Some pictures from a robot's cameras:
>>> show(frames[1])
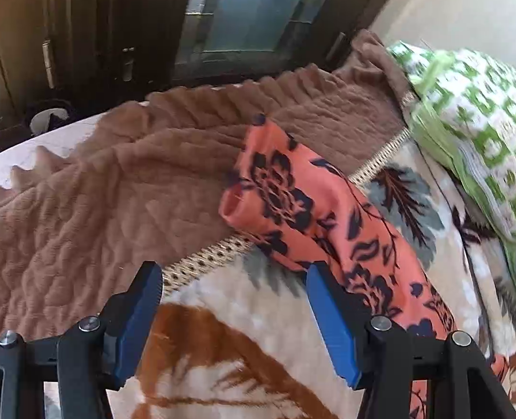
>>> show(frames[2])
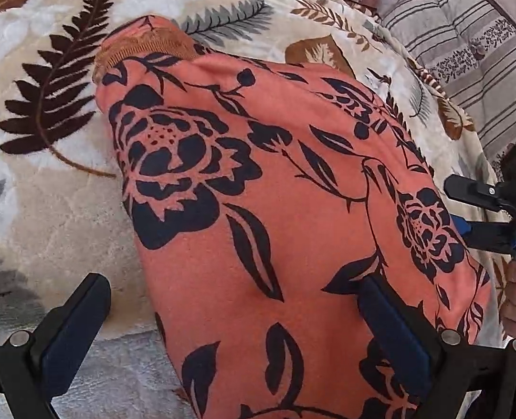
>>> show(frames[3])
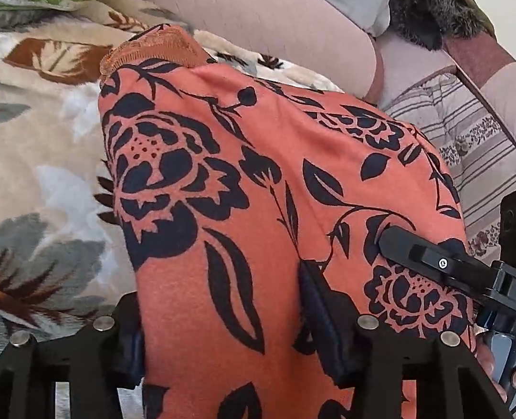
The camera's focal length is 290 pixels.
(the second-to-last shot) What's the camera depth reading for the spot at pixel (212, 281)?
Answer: roughly 89 millimeters
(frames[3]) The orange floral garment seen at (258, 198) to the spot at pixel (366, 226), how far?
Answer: roughly 77 millimeters
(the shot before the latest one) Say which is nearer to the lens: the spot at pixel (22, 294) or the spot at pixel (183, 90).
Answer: the spot at pixel (22, 294)
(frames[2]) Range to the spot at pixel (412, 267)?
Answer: roughly 142 millimeters
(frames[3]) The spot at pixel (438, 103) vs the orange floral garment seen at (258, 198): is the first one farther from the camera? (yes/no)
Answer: yes
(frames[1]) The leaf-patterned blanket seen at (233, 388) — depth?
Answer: roughly 150 millimeters
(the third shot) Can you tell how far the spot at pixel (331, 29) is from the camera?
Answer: roughly 576 millimeters
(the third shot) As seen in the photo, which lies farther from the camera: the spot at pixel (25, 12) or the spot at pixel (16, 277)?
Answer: the spot at pixel (25, 12)
